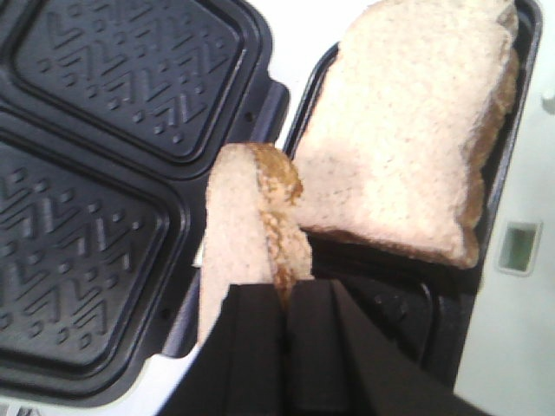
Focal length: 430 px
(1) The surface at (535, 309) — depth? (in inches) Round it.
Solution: 5 inches
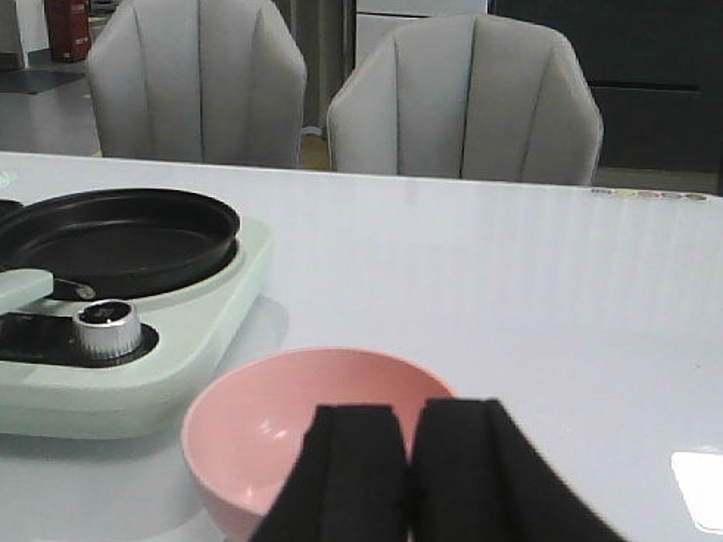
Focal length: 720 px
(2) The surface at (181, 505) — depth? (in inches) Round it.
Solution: 15 inches
